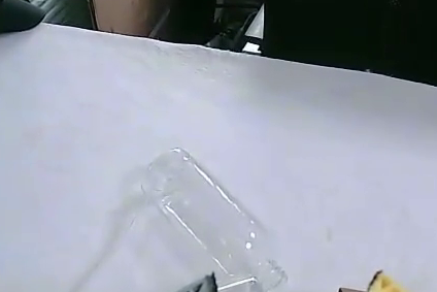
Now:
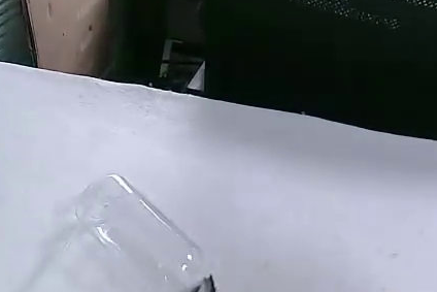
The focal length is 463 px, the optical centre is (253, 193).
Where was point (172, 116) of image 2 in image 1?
[232, 79]
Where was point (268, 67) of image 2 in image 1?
[331, 18]
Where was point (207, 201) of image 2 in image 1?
[269, 172]
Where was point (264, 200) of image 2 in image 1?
[327, 170]
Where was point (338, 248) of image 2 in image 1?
[405, 222]
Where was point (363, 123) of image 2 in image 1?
[433, 76]
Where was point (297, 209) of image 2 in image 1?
[361, 180]
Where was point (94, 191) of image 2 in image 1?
[158, 163]
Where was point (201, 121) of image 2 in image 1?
[261, 84]
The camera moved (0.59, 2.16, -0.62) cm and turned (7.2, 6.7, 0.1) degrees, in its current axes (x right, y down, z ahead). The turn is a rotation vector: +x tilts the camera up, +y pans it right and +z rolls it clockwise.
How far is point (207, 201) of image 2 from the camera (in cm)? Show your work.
Same point in image 1: (269, 172)
Lens distortion: small
Without the rotation = (269, 172) rotated by (-7.2, -6.7, -0.1) degrees = (215, 230)
Parallax in y = 230 - 201 = 29 px
Pixels from centre = 230 - 193 = 37 px
Depth = (focal length × move down - pixels from centre × move ahead) / parallax = (463 × 2.16 - 37 × (-0.62)) / 29 = (1000.08 - (-22.94)) / 29 = 1023.02 / 29 = 35.3 cm
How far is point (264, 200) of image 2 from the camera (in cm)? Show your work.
Same point in image 1: (327, 170)
Lens distortion: small
Without the rotation = (327, 170) rotated by (-7.2, -6.7, -0.1) degrees = (272, 228)
Parallax in y = 228 - 200 = 28 px
Pixels from centre = 228 - 193 = 35 px
Depth = (focal length × move down - pixels from centre × move ahead) / parallax = (463 × 2.16 - 35 × (-0.62)) / 28 = (1000.08 - (-21.7)) / 28 = 1021.78 / 28 = 36.5 cm
